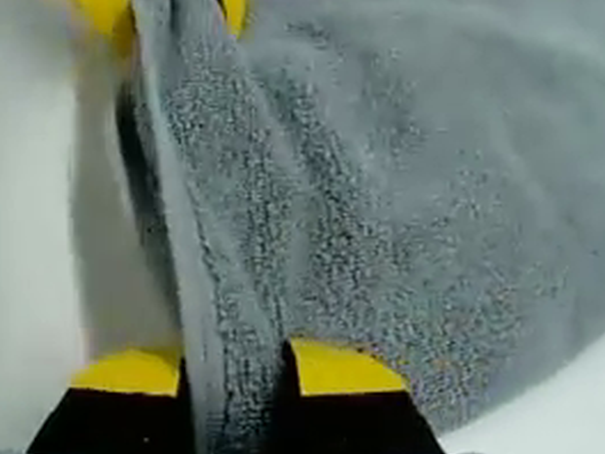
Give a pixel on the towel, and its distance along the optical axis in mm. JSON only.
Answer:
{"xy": [475, 168], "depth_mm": 173}

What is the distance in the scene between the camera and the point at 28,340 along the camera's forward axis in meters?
0.119

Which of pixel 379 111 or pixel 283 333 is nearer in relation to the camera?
pixel 283 333

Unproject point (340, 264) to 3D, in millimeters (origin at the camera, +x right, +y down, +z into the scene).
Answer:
(11, 11, 145)

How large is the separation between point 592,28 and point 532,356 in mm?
208

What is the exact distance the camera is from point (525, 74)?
20.9cm

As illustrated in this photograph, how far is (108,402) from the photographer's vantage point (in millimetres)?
82

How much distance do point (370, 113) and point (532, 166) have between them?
73 mm

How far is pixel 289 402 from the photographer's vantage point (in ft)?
0.312

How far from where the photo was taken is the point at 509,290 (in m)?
0.156

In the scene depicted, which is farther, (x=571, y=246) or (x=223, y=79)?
(x=571, y=246)

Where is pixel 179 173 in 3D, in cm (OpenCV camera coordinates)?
(-3.3, -1.4, 13.0)

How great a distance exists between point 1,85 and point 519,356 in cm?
20.5

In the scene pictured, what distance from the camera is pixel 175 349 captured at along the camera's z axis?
0.106m

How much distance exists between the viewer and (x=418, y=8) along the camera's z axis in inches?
8.18

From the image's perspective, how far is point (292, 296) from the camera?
13.6cm

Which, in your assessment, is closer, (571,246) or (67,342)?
(67,342)

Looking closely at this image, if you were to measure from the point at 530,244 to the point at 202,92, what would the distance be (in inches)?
5.01
